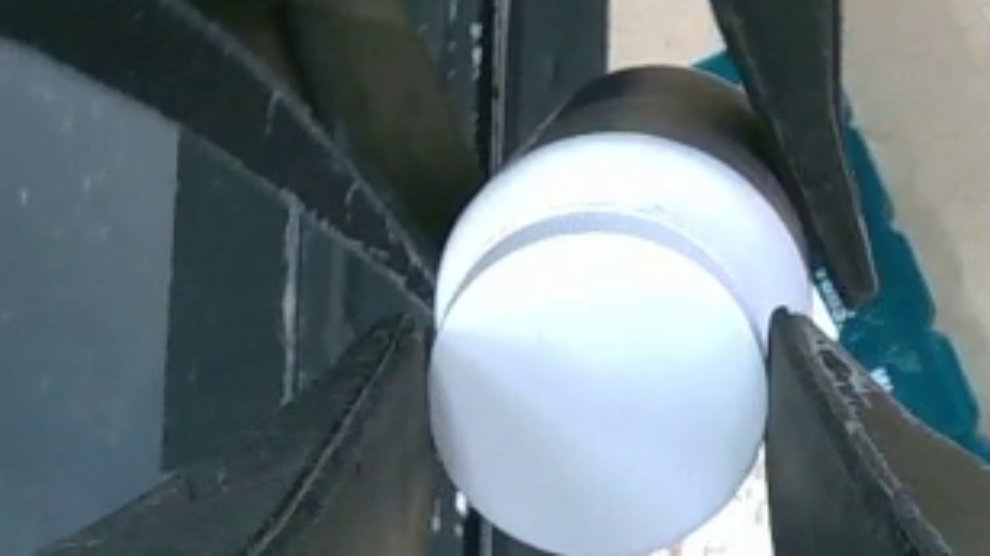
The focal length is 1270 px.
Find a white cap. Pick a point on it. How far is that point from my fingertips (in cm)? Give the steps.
Where the fingertips would meet: at (601, 342), depth: about 14.9 cm
White cap: at (621, 268), depth: about 13.8 cm
Ahead = object depth - fingertip depth = 13.8 - 14.9 = -1.1 cm
Right of the fingertips: about 0.2 cm
Down from the fingertips: about -0.9 cm
Straight-line distance = sqrt(ahead^2 + right^2 + down^2) = sqrt((-1.1)^2 + 0.2^2 + (-0.9)^2) = 1.4 cm
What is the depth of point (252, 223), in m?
0.41
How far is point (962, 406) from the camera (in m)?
0.31
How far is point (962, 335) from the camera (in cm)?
33.0
